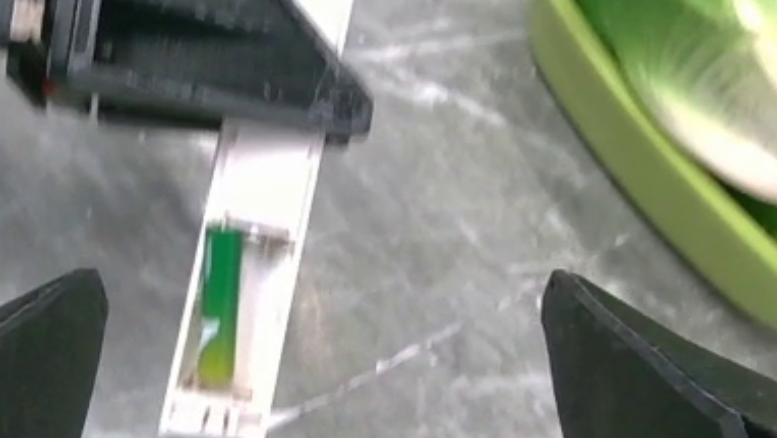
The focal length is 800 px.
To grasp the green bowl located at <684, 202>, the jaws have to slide right.
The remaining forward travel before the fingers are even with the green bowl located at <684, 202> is 139 mm.
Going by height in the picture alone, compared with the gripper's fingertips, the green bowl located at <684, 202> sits higher.
